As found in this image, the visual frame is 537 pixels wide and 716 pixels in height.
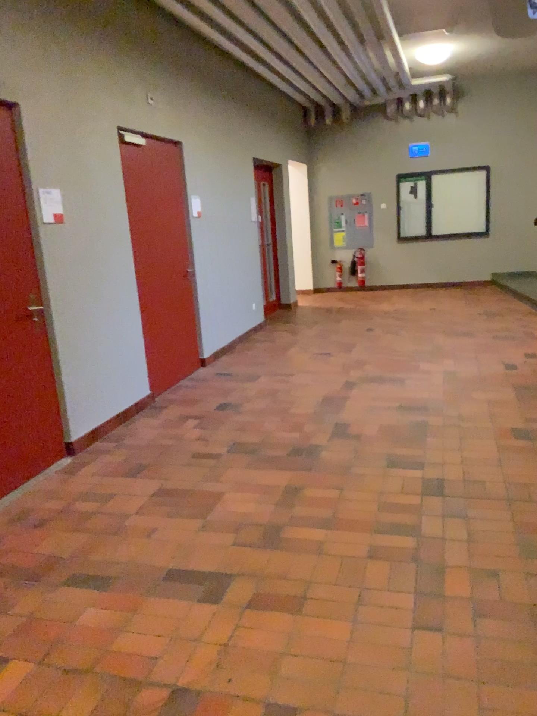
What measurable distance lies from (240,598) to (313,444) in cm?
157

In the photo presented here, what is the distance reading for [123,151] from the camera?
4.62 m

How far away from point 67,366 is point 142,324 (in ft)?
3.80

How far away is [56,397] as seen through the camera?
12.3ft

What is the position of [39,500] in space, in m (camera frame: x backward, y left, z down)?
(-3.21, 1.23, 0.81)

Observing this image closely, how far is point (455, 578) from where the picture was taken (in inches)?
90.0

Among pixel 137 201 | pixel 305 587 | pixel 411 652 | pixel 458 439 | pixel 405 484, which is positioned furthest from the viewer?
pixel 137 201

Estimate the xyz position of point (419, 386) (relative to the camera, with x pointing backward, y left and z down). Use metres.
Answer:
(-4.75, -1.22, 0.29)

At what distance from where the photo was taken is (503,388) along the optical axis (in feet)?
14.9

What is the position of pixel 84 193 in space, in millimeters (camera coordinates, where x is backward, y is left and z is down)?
(-4109, 1269, -1087)

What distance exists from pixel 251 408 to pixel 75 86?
257 centimetres

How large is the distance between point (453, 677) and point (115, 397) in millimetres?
3242

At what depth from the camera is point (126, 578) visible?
244cm

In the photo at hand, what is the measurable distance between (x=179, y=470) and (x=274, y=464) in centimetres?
57

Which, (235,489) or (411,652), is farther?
(235,489)

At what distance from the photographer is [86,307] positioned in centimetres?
413

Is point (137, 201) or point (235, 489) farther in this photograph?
point (137, 201)

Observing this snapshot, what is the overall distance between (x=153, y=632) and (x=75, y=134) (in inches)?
127

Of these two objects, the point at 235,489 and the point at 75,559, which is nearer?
the point at 75,559

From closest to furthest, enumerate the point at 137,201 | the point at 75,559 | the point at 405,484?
the point at 75,559
the point at 405,484
the point at 137,201

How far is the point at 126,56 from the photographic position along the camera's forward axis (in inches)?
183

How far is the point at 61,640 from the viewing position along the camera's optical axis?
2.10 metres

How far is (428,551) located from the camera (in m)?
2.49
